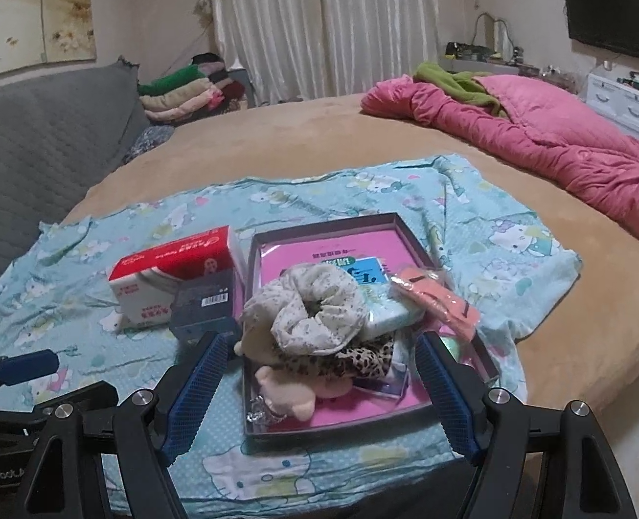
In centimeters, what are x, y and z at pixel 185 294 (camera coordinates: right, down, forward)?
(-14.8, 3.9, 30.9)

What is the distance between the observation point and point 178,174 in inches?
32.56

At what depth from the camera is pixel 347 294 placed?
0.825ft

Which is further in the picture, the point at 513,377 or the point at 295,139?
the point at 295,139

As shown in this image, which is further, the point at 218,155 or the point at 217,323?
the point at 218,155

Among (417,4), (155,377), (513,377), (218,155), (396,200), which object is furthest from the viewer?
(417,4)

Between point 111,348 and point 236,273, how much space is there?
21.1 cm

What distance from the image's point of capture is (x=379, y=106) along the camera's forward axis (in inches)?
42.46

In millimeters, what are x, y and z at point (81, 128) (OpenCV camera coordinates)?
(-1032, -560, 912)

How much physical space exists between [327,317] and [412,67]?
3.25m

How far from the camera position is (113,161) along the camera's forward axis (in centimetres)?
113.9

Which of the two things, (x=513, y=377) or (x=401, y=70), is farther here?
(x=401, y=70)

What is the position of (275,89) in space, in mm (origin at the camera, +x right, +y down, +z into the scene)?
(-423, -1601, 2508)

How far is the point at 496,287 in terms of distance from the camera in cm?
33.2

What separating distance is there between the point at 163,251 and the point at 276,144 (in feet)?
2.25

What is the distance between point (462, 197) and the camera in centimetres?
51.9

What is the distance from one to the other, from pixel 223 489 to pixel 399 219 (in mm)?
412

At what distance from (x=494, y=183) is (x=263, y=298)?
1.893 ft

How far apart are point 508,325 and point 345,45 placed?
2964mm

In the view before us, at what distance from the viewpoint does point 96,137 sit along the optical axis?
101.6 cm

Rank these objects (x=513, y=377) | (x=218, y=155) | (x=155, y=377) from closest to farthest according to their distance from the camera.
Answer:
(x=513, y=377) → (x=155, y=377) → (x=218, y=155)

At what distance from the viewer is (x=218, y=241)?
0.35 metres

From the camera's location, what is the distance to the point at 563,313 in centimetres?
28.2
